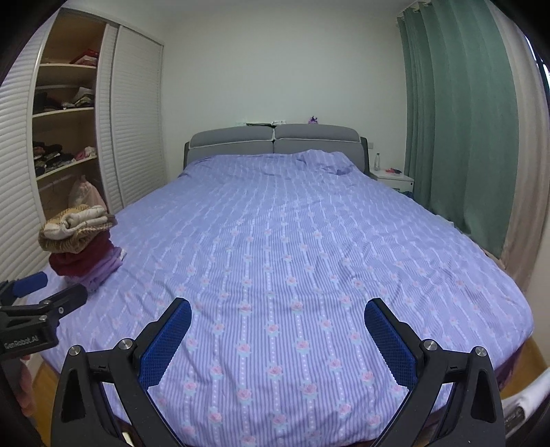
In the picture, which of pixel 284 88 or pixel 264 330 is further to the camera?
pixel 284 88

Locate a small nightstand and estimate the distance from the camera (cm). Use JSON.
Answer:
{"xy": [392, 179], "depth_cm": 200.6}

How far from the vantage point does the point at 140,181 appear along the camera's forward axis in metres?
1.81

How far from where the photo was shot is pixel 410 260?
1.671 feet

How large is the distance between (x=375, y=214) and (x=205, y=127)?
2122 millimetres

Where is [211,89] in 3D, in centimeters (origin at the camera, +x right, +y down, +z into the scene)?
(-73.7, -165.8, 188.1)

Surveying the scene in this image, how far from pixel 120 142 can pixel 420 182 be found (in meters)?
2.95

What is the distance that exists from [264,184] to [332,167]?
584 millimetres

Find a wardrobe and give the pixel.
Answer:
[65, 138]

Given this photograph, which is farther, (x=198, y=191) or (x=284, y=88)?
(x=284, y=88)

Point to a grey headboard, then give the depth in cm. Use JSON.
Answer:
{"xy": [275, 141], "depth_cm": 193.2}

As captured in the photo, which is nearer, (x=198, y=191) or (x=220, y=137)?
(x=198, y=191)

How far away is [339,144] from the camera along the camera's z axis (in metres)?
1.89

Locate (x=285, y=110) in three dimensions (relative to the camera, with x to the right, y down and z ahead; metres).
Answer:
(0.090, -1.362, 2.003)

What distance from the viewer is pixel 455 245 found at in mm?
545

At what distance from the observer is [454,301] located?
14.13 inches

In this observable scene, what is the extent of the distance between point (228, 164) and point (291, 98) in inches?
42.54

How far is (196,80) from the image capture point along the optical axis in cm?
182.1

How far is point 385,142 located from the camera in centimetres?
205.8

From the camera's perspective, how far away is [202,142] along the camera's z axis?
1.95m
